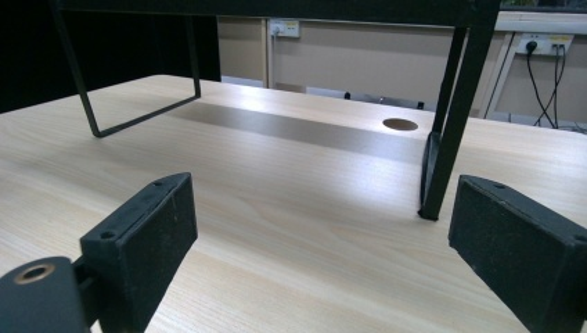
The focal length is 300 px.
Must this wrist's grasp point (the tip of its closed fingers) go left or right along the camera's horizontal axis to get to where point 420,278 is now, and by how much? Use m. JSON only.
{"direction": "right", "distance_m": 0.082}

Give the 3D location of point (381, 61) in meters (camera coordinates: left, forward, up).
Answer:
(-0.426, 1.458, 0.508)

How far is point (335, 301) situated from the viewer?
196mm

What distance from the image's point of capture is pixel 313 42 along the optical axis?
1.56 m

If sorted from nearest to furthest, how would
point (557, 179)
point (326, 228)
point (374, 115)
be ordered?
1. point (326, 228)
2. point (557, 179)
3. point (374, 115)

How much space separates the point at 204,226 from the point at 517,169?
35.9cm

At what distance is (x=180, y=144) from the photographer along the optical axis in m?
0.40

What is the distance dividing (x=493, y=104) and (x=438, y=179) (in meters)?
1.38

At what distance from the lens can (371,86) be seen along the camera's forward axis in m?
1.53

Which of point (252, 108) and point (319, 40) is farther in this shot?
point (319, 40)

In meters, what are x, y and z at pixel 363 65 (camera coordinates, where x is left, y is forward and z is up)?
(-0.349, 1.503, 0.502)

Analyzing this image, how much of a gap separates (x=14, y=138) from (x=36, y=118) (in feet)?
0.26

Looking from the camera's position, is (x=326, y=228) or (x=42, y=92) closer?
(x=326, y=228)

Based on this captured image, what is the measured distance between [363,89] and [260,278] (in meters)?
1.48

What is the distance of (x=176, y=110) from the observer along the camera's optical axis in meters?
0.51

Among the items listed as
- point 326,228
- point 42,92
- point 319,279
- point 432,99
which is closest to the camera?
point 319,279

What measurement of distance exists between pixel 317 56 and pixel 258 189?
4.648 feet

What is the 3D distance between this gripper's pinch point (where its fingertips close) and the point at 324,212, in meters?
0.17

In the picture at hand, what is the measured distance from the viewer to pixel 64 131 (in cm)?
43.6

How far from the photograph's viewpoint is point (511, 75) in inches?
50.22

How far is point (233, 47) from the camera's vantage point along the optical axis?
174.2 centimetres

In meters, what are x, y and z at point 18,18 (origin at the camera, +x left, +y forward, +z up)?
(0.893, 0.978, 0.480)

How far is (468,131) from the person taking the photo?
1.499 ft

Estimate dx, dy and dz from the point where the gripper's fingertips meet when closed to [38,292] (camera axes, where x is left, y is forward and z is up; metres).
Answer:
(0.053, -0.060, -0.015)

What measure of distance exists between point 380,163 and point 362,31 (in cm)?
126.8

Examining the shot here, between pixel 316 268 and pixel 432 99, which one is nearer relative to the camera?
pixel 316 268

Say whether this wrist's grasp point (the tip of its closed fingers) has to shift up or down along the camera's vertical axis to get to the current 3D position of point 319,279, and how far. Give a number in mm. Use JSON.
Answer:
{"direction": "down", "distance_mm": 73}
